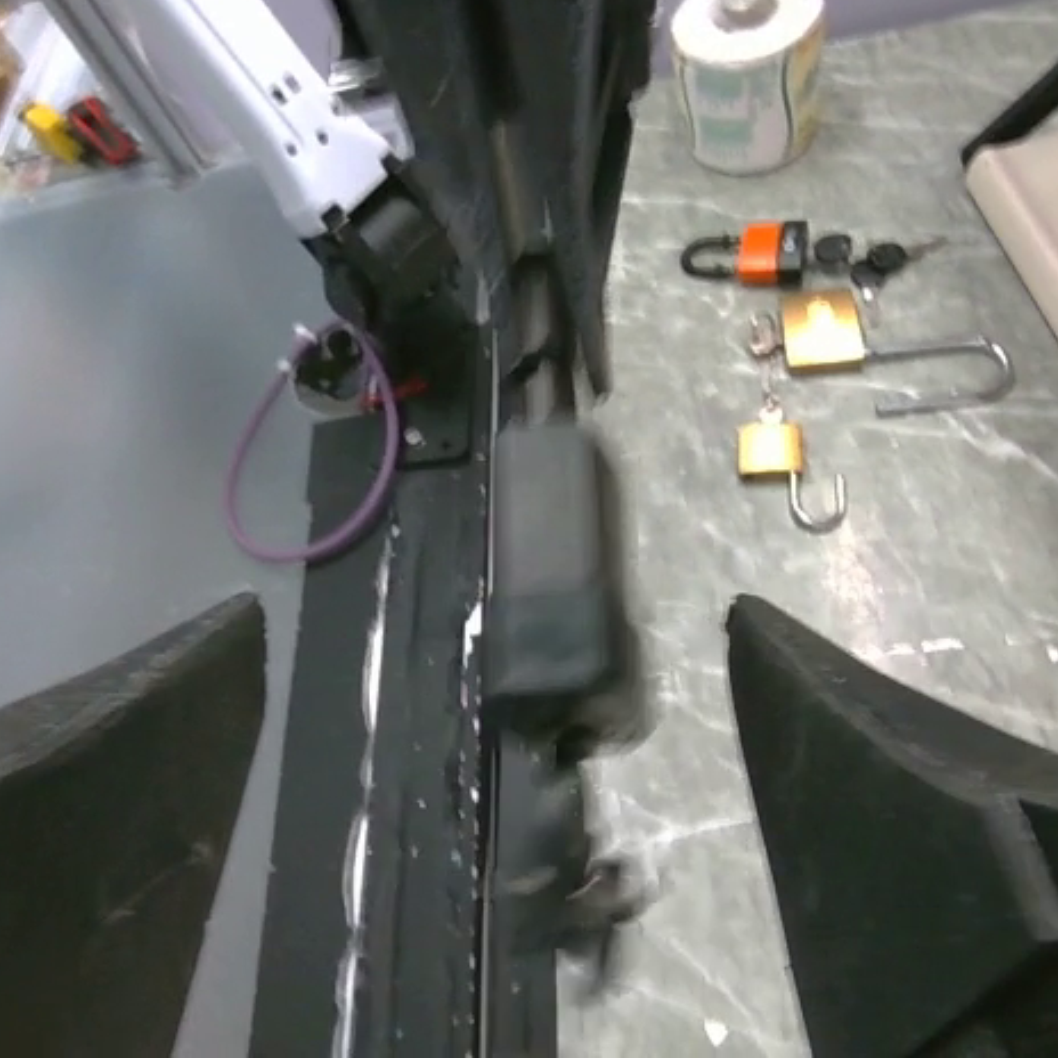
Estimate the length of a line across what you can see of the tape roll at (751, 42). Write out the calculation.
Physical span ≈ 9.5 cm
Opposite edges: (676, 70), (817, 70)
Span in pixels = 817 − 676 = 141 px
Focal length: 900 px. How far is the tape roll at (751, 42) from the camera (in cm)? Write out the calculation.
Depth = focal length × physical span ÷ span in pixels = 900 × 9.5 ÷ 141 = 60.6 cm
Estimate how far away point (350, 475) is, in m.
0.599
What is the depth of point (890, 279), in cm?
58.0
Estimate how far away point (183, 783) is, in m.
0.113
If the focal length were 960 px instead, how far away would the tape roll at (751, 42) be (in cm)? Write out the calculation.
Depth = focal length × physical span ÷ span in pixels = 960 × 9.5 ÷ 141 = 64.7 cm
